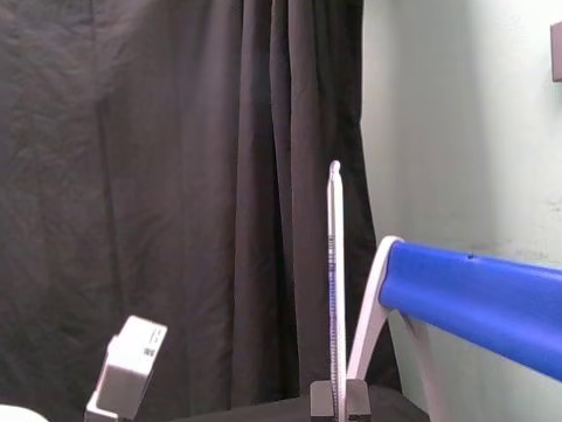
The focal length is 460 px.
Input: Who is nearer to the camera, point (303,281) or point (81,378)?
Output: Point (303,281) is closer.
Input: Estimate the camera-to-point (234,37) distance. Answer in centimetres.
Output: Roughly 114.3 centimeters.
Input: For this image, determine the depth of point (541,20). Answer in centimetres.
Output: Looks like 73.3 centimeters.
